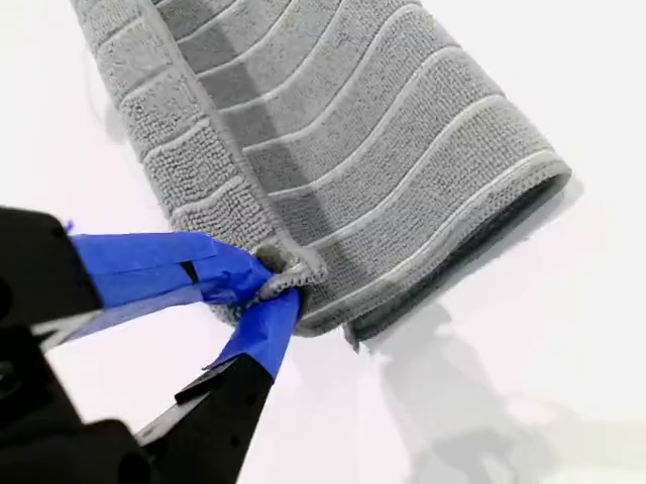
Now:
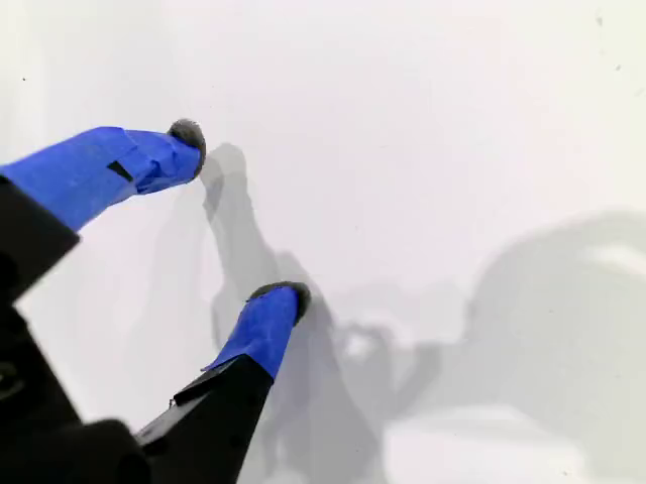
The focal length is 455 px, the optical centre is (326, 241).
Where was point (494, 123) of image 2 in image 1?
out of view
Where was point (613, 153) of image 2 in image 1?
out of view
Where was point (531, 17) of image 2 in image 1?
out of view
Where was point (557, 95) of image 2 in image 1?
out of view
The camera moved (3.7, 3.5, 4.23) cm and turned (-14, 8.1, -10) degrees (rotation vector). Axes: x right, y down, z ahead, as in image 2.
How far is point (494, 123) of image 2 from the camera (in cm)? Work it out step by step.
In image 1: out of view, so can't triangulate
Estimated depth ≈ 11.8 cm
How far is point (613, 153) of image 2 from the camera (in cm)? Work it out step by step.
In image 1: out of view, so can't triangulate
Estimated depth ≈ 10.8 cm
